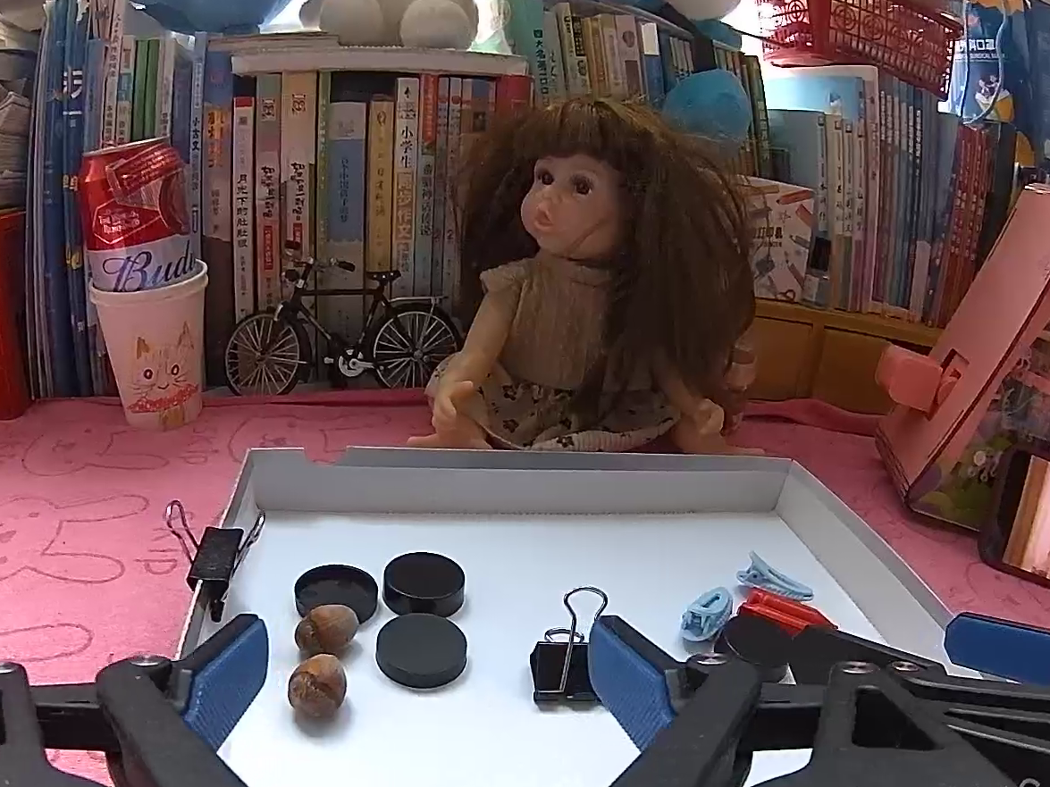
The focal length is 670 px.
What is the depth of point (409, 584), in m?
0.264
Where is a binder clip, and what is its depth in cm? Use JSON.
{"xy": [567, 662], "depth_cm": 22.8}
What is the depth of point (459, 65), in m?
0.410
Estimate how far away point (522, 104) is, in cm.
37.9
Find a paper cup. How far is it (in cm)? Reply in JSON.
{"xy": [147, 296], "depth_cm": 35.9}
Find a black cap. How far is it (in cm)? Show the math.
Location: (422, 650)
Edge pixels: (375, 652), (466, 652)
Apparent span = 466 − 375 = 91 px
True span ≈ 3.3 cm
Depth = focal length × true span / apparent span = 670 × 3.3 / 91 = 24.3 cm
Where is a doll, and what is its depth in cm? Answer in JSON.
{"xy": [603, 296], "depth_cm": 38.2}
